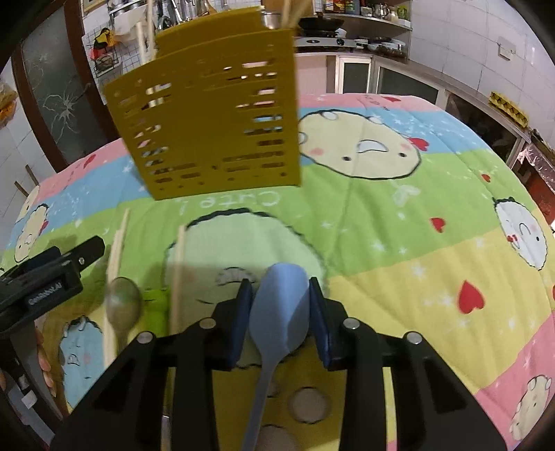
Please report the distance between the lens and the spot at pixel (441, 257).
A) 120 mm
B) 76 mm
A
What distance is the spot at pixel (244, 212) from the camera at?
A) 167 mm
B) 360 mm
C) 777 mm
A
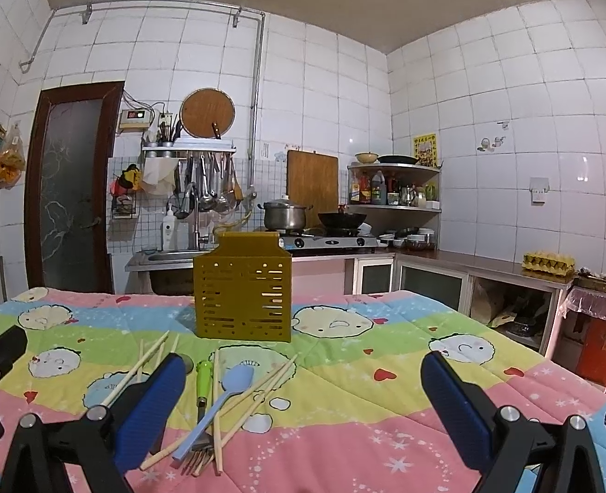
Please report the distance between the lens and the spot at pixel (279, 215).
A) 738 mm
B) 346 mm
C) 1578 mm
C
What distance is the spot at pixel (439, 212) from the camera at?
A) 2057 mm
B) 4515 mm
A
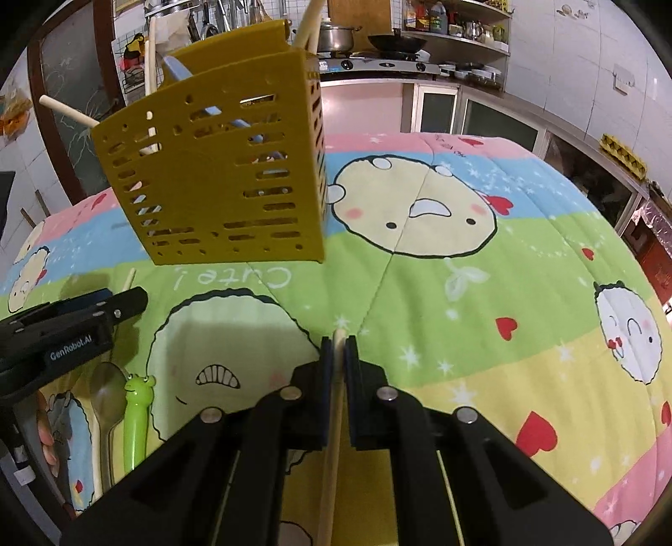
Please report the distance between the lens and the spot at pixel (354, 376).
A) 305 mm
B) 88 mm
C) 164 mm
B
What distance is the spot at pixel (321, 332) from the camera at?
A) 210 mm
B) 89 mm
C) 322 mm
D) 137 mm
D
